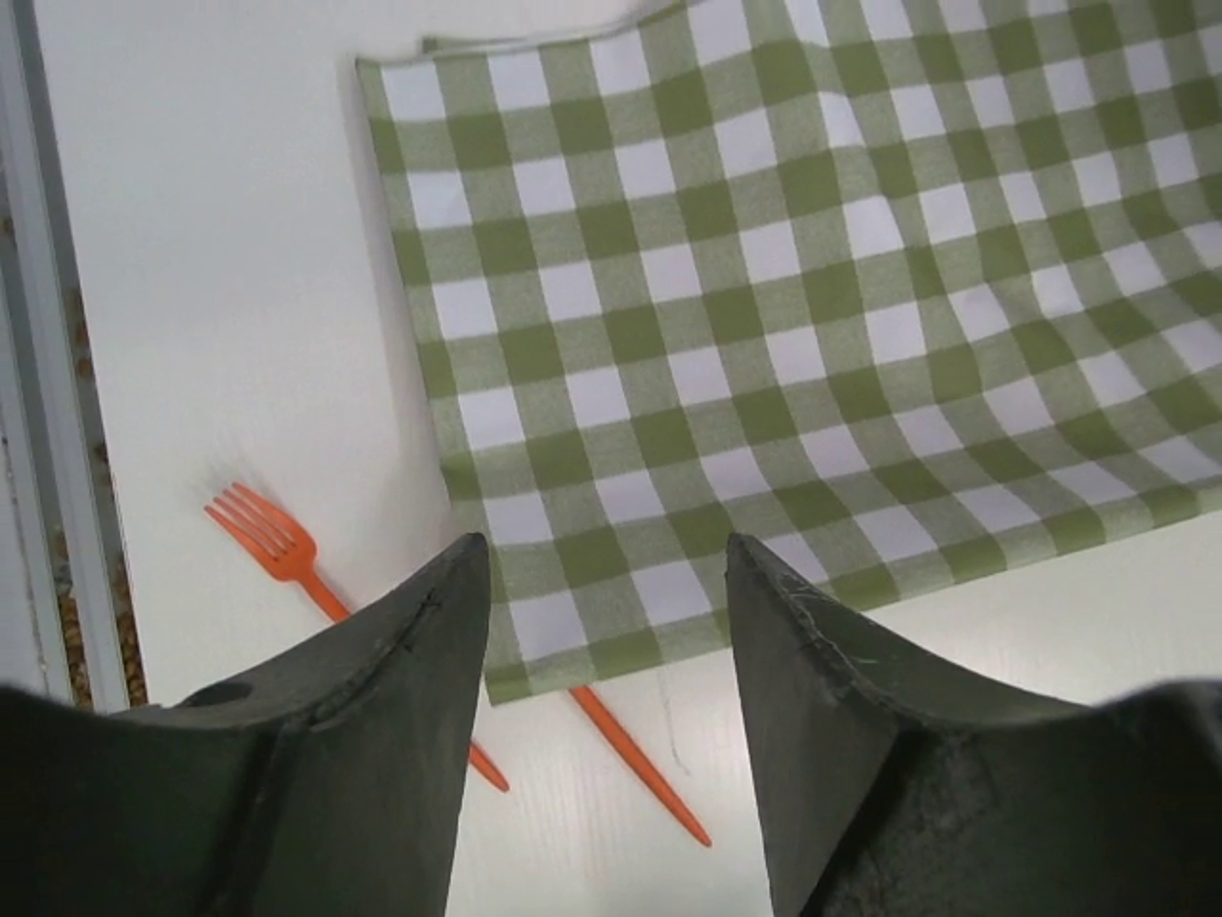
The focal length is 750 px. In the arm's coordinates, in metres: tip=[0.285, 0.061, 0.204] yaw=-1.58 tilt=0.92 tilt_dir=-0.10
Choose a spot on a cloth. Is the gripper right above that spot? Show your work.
Cloth: at (846, 281)
Spot straight below the gripper: (564, 516)
Error right in the picture ~ 0.134 m
Error up in the picture ~ 0.109 m
Picture right, in the arm's axes = (cos(yaw), sin(yaw)) = (cos(-1.58), sin(-1.58)) = (-0.009, -1.000)
Picture up, in the arm's axes = (-sin(yaw), cos(yaw)) = (1.000, -0.009)
Move = error right * picture right + error up * picture up = 0.134 * (-0.009, -1.000) + 0.109 * (1.000, -0.009) = (0.108, -0.135) m
New position = tip + move = (0.285, 0.061) + (0.108, -0.135) = (0.393, -0.074) m
Length of the move = sqrt(0.108**2 + (-0.135)**2) = 0.173 m
Lined up (within 0.02 m)? 0.173 >= 0.02, so no
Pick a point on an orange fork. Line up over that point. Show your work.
Orange fork: at (260, 526)
Spot straight below the gripper: (564, 516)
Error right in the picture ~ -0.131 m
Error up in the picture ~ -0.003 m
Picture right, in the arm's axes = (cos(yaw), sin(yaw)) = (cos(-1.58), sin(-1.58)) = (-0.009, -1.000)
Picture up, in the arm's axes = (-sin(yaw), cos(yaw)) = (1.000, -0.009)
Move = error right * picture right + error up * picture up = -0.131 * (-0.009, -1.000) + (-0.003) * (1.000, -0.009) = (-0.002, 0.131) m
New position = tip + move = (0.285, 0.061) + (-0.002, 0.131) = (0.283, 0.192) m
Length of the move = sqrt((-0.002)**2 + 0.131**2) = 0.131 m
Lined up already (within 0.02 m)? 0.131 >= 0.02, so no
